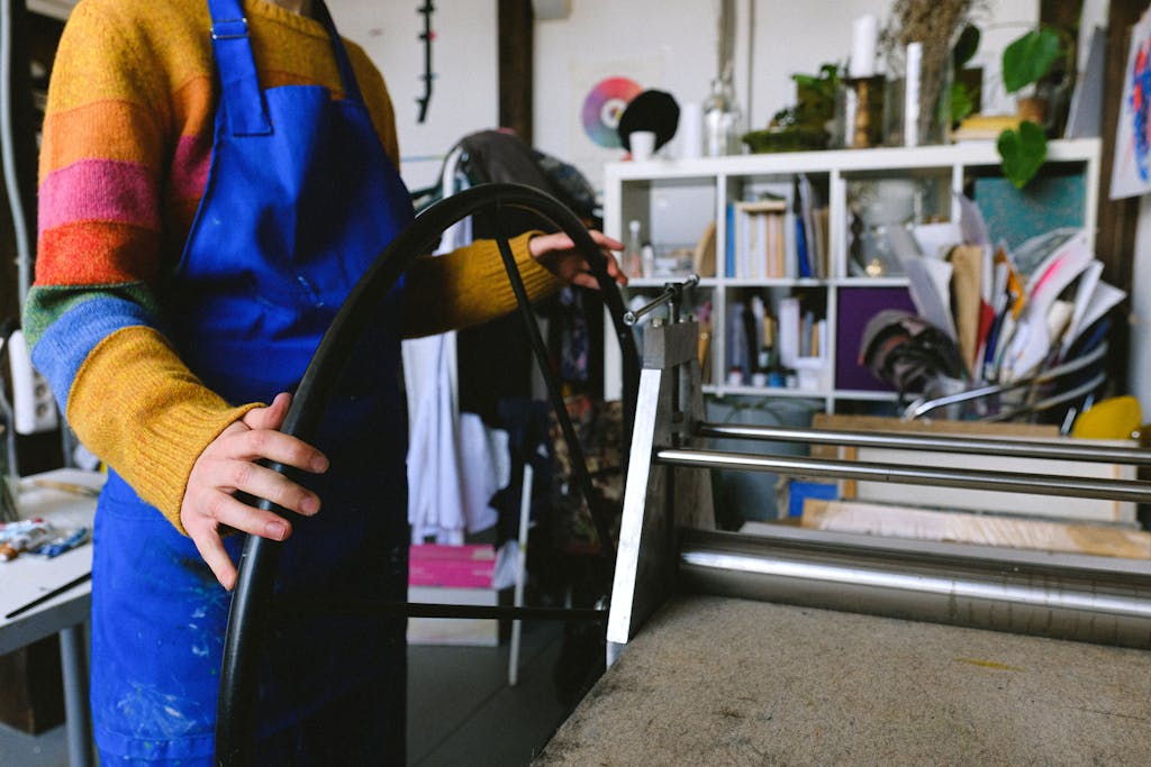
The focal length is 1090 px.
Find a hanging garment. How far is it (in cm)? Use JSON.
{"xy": [446, 432], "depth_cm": 299.8}
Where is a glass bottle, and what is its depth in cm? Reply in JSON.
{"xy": [721, 121], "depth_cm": 319.9}
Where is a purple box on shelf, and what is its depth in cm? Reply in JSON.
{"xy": [854, 331], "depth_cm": 305.5}
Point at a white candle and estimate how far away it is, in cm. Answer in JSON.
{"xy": [912, 94], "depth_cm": 290.8}
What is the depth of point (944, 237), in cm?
276.2
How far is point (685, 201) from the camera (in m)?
3.732
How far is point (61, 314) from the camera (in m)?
1.337
